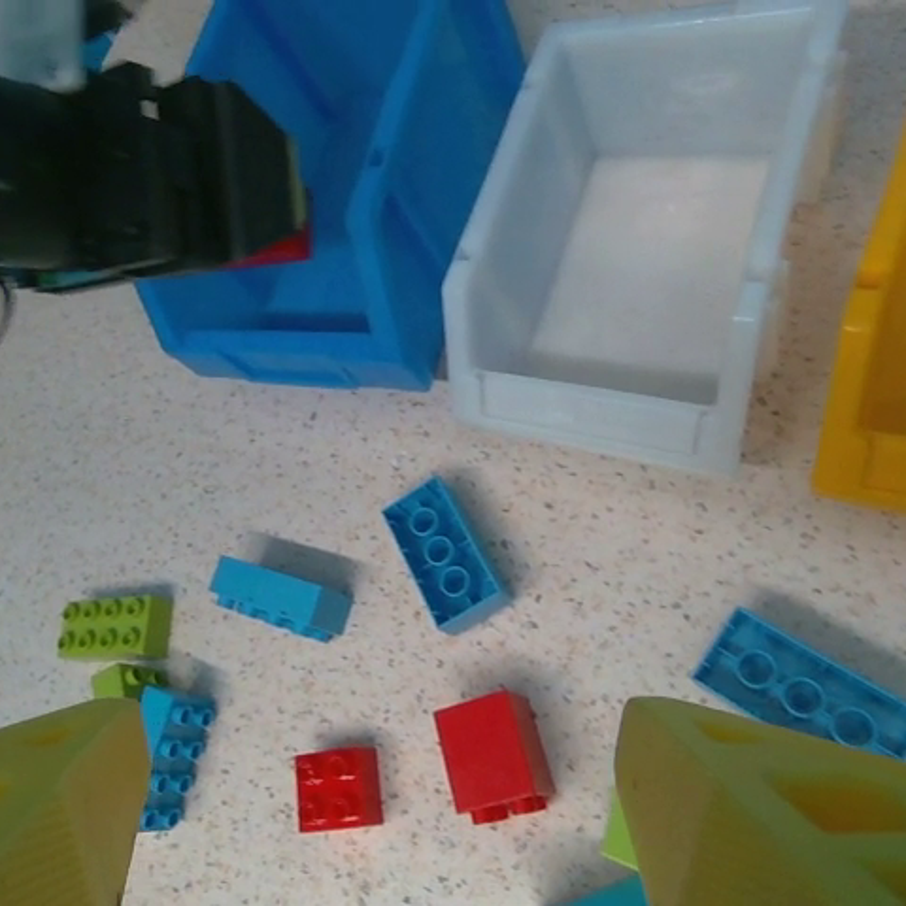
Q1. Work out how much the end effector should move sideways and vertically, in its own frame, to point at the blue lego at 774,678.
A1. 5.4 inches to the right, 4.2 inches down

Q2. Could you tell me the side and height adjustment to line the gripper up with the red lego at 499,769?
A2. 1.8 inches to the right, 5.9 inches down

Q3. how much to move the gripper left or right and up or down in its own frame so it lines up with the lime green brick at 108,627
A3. 5.7 inches to the left, 7.3 inches down

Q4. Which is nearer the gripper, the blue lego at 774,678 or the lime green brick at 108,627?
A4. the blue lego

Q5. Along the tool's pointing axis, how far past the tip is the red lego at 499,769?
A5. about 4.9 inches

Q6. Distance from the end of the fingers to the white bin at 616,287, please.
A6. about 12.2 inches

